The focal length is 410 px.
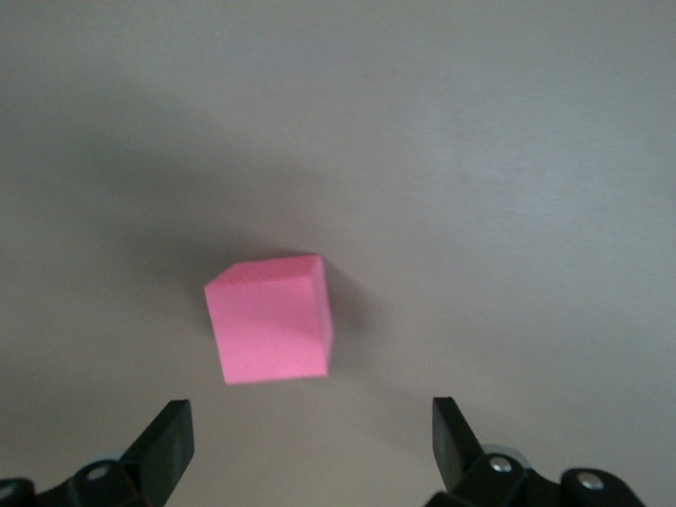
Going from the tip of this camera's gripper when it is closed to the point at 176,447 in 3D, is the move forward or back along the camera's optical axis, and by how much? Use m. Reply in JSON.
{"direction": "back", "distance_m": 0.029}

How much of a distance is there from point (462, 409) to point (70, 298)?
0.970ft

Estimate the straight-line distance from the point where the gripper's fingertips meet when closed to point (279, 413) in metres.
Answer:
0.16

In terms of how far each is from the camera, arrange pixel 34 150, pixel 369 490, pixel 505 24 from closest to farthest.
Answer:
pixel 505 24 < pixel 34 150 < pixel 369 490

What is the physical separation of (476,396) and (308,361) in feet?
0.46

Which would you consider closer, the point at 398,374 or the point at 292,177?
the point at 292,177

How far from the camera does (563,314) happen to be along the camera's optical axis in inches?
10.95

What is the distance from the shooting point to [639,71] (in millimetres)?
246

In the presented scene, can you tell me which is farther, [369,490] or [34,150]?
[369,490]

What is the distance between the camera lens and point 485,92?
0.826ft

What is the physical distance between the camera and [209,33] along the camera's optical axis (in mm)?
252

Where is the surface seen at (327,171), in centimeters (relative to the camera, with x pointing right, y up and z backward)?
(-0.8, 5.4, -26.6)

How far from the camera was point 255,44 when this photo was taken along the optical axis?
0.25 m

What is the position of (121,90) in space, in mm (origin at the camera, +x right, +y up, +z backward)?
(-141, 106, -261)

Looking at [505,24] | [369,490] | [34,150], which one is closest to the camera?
[505,24]

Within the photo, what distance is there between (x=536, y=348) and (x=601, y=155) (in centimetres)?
13.4

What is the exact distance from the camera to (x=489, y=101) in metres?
0.25

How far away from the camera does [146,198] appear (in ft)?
0.90

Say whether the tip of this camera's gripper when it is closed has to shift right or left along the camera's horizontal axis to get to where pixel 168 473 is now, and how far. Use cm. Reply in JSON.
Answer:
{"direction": "left", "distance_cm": 4.3}

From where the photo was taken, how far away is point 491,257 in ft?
0.89

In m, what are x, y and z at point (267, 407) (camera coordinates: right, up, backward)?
(-0.054, -0.114, -0.304)

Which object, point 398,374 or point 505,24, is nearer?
point 505,24

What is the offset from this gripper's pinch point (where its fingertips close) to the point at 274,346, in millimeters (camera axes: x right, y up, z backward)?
(-26, 9, -64)

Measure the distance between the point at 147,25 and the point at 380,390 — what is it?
0.29m

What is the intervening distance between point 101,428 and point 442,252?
0.29m

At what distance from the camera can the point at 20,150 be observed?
272 millimetres

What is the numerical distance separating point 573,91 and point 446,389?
21.3 centimetres
